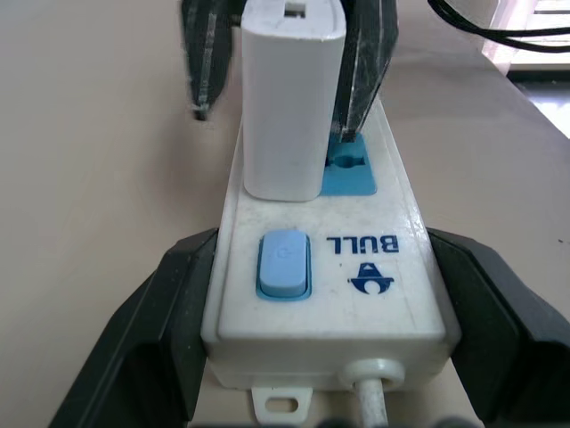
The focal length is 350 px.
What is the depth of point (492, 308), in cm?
6.6
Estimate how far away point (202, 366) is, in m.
0.079
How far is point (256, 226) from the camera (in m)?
0.098
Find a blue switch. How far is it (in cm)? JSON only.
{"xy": [282, 264], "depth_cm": 8.5}
